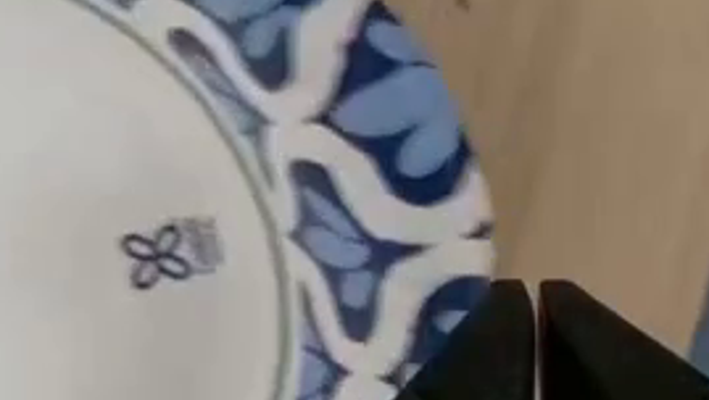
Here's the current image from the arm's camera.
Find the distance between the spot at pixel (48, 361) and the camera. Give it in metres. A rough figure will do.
It's about 0.16m away.
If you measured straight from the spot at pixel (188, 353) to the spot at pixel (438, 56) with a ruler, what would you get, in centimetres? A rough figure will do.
That's roughly 7cm.
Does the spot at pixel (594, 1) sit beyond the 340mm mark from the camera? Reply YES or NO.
NO
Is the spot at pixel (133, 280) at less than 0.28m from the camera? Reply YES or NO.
YES
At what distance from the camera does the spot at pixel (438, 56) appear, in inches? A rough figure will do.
About 6in from the camera.
